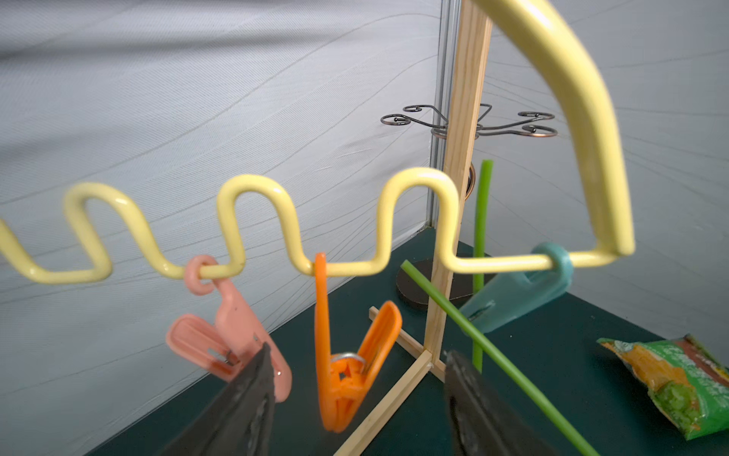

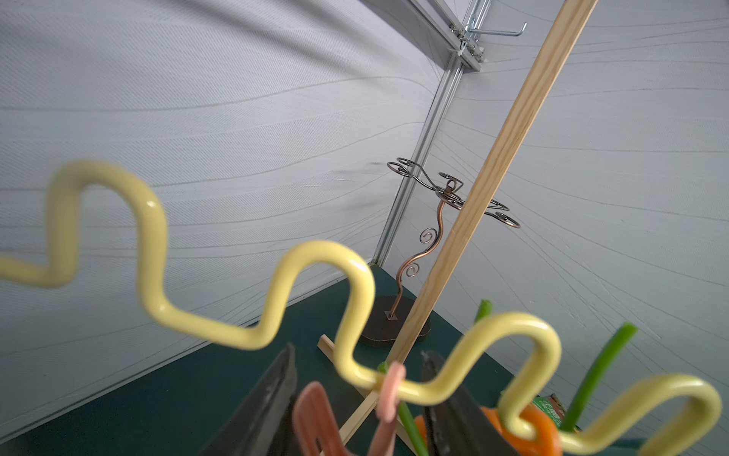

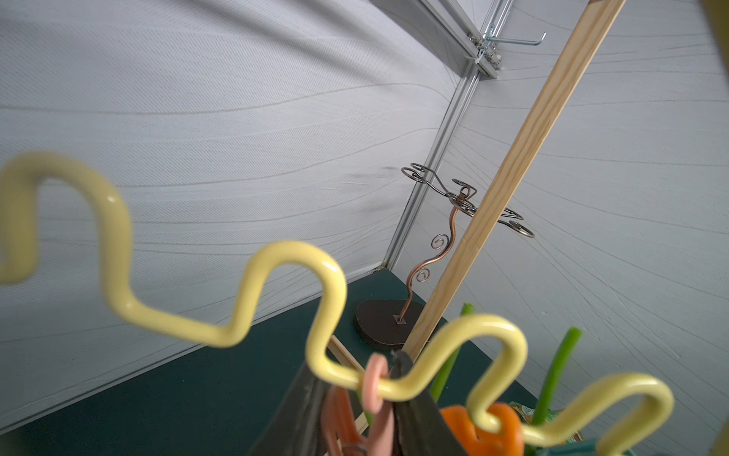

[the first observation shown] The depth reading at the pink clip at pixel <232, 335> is 9.3 cm.
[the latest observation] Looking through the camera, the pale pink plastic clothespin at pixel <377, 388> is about 6.8 cm away.
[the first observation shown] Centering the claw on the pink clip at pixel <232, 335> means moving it 4.7 cm to the left and 1.1 cm up.
